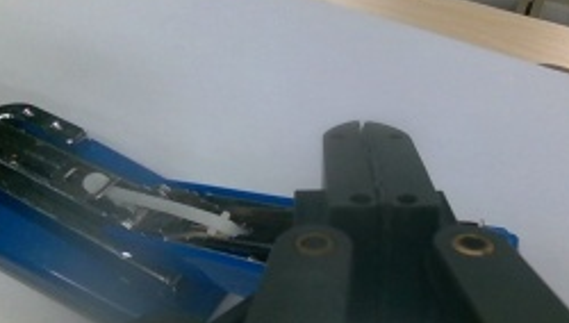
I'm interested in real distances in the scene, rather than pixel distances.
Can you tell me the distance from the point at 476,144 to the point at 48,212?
17.2 centimetres

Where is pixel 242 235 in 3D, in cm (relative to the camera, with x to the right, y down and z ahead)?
(-1.1, 2.0, 13.6)

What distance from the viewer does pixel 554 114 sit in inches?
9.07

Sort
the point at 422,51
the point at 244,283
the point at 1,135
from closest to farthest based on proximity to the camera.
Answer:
1. the point at 244,283
2. the point at 1,135
3. the point at 422,51

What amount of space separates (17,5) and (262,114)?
0.19 metres

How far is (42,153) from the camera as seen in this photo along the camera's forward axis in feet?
0.57

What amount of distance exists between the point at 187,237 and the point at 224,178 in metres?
0.07

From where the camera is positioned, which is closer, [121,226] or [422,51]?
[121,226]

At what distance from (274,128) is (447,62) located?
108mm

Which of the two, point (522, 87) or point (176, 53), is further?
point (176, 53)

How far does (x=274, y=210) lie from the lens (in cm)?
14.0

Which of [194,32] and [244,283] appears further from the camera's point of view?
[194,32]

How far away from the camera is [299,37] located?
0.28m

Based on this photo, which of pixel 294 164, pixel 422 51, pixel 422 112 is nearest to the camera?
pixel 294 164

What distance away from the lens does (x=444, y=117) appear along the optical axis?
0.23 m

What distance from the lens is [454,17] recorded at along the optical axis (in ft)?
1.14

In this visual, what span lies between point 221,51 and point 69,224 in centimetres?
14.1

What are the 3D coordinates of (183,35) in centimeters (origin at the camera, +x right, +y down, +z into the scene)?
(-5.8, -7.4, 28.8)

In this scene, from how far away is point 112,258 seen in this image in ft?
0.52

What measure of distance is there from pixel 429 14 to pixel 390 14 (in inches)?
1.13

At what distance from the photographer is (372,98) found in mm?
241

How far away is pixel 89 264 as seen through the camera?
0.536 feet

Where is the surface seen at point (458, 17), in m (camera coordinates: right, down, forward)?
(0.127, -0.106, 0.348)
